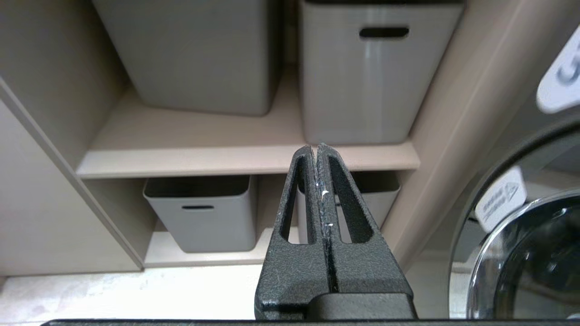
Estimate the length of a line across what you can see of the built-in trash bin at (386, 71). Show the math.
Actual size ≈ 23.9 cm
Opposite edges: (300, 71), (434, 71)
Size in the image = 434 - 300 = 134 px
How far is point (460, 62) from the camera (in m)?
0.470
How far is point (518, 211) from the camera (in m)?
0.372
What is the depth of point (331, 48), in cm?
47.4
